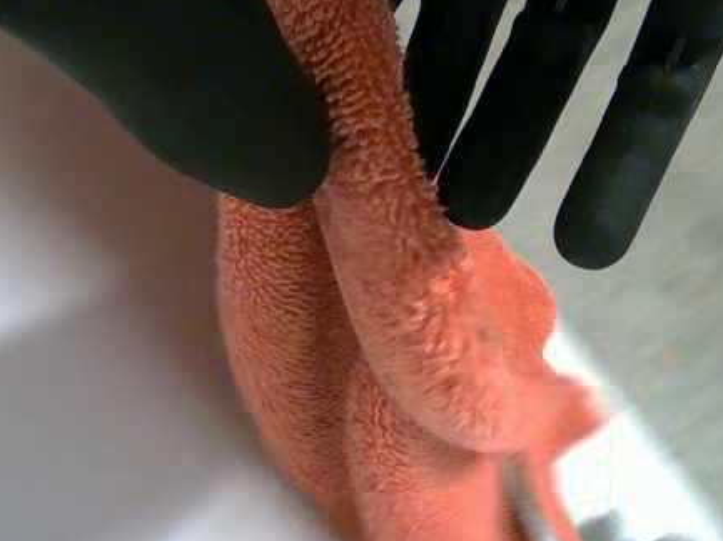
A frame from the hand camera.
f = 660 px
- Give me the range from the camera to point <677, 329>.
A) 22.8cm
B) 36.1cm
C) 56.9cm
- C) 56.9cm
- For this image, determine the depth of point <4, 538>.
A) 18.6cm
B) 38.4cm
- A) 18.6cm
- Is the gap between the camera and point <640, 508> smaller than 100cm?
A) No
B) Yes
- B) Yes
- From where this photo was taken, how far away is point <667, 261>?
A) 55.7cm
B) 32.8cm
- A) 55.7cm
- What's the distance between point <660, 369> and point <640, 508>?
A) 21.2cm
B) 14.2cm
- B) 14.2cm
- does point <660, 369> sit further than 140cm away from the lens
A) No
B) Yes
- A) No
